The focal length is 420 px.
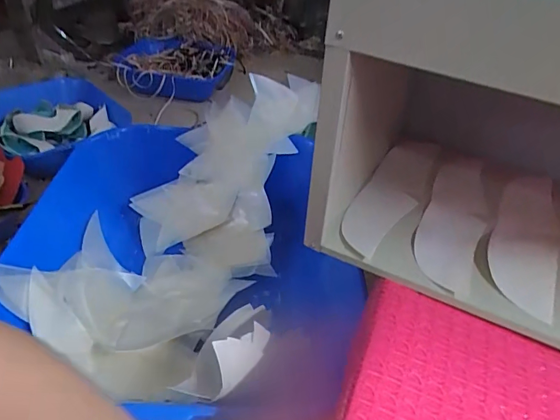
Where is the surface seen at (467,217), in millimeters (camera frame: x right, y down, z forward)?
(219, 9, 489)

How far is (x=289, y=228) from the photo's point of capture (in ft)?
2.958

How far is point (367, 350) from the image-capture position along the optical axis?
0.362 meters

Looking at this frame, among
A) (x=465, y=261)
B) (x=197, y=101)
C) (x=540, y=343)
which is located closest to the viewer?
(x=540, y=343)

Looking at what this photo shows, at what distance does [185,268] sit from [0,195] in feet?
3.680

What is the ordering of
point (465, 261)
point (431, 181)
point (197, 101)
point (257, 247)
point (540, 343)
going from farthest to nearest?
point (197, 101) > point (257, 247) > point (431, 181) > point (465, 261) > point (540, 343)

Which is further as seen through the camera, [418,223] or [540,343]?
[418,223]

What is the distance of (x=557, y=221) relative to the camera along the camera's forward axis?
0.490 metres

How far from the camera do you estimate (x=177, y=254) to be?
845 mm

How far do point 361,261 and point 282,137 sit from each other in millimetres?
508

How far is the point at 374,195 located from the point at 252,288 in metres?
0.346

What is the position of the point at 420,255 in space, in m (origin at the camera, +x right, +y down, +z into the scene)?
(0.148, 0.048, 0.443)

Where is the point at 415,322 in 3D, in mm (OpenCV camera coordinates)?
(125, 104, 387)

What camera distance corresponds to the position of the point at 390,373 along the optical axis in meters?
0.347

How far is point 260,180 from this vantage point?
895mm

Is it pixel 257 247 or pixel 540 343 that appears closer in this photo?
pixel 540 343

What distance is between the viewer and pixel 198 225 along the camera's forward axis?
893mm

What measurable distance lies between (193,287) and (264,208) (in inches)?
9.13

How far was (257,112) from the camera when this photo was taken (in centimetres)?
89.2

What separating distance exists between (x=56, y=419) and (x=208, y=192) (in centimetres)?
70.3

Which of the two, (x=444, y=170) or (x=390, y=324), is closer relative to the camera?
(x=390, y=324)

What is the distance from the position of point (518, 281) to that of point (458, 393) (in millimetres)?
142

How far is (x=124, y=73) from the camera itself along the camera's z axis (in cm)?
247.3
